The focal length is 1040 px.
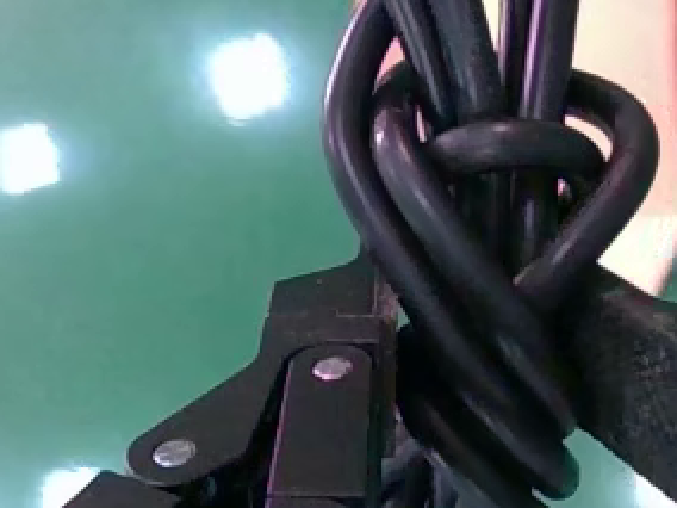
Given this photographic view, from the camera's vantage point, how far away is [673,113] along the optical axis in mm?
394

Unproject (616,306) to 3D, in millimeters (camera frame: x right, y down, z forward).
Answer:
(37, 7, 137)

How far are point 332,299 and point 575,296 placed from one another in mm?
33

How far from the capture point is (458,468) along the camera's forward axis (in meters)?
0.143

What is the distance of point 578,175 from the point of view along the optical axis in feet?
0.465

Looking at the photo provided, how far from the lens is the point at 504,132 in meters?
0.137

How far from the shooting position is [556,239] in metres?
0.140

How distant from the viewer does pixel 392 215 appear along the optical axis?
0.138 meters

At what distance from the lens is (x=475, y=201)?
143 mm

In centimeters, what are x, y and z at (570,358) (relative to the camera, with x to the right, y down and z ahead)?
(3.3, 1.5, 14.5)

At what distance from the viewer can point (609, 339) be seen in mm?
139

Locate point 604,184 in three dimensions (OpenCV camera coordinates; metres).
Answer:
(0.036, -0.009, 0.139)

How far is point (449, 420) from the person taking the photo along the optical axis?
0.143 m
